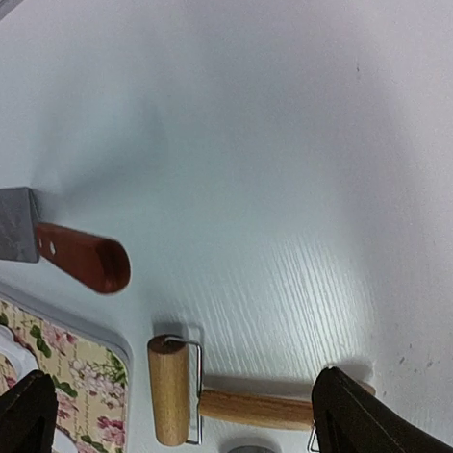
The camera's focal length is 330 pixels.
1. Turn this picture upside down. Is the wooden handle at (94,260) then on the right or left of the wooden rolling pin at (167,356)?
Right.
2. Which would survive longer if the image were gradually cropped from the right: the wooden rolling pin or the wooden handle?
The wooden handle.
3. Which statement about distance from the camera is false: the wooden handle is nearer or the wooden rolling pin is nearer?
The wooden rolling pin is nearer.
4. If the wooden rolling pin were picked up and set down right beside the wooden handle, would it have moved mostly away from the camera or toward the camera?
Toward the camera.
